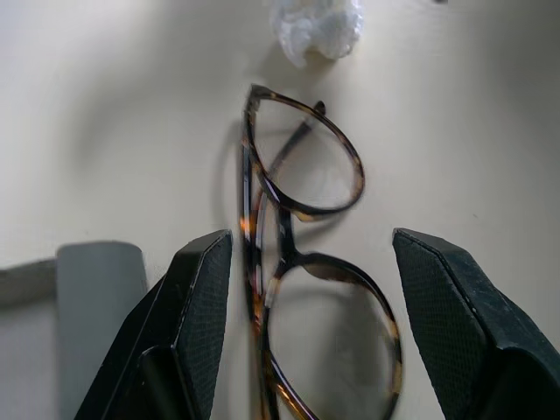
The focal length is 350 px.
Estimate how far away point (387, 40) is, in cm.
16.3
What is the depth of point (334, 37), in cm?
15.5
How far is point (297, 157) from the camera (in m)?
0.140
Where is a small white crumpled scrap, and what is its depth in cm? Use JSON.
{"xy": [315, 25], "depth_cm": 15.2}
